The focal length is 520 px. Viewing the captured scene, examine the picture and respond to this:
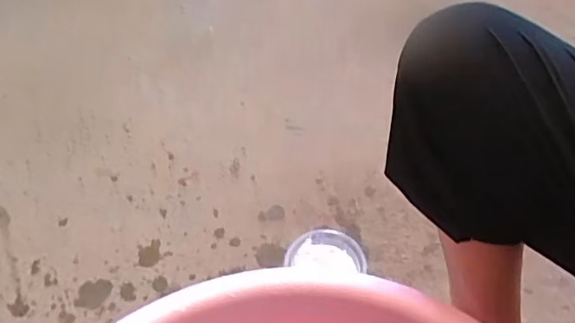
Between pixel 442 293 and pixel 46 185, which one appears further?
pixel 46 185

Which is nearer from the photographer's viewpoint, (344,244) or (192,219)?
(344,244)

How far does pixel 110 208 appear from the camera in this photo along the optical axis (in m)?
0.840

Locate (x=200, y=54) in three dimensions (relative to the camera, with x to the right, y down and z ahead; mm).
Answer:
(-177, -218, 1054)

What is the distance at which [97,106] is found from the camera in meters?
0.955

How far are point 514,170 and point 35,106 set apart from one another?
855 mm

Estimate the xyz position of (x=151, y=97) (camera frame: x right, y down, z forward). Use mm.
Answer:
(-253, -120, 979)

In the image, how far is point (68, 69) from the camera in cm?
103.0

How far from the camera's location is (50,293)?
0.759 m

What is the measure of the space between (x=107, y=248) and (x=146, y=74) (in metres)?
0.363

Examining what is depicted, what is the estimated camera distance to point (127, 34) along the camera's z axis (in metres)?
1.046

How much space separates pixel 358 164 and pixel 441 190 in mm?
418

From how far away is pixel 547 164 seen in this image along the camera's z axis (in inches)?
16.08

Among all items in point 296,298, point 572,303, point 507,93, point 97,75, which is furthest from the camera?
point 97,75

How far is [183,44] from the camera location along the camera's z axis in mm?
1041

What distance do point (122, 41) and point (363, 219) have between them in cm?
60.6

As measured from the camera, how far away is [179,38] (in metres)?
1.037

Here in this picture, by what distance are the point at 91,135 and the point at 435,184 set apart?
0.667m

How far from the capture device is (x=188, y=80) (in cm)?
101.5

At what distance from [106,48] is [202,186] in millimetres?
404

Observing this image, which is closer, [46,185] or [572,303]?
[572,303]

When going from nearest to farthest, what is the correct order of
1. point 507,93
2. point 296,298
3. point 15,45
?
point 507,93 < point 296,298 < point 15,45

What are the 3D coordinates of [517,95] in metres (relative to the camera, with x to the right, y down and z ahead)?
(0.184, -0.052, 0.401)
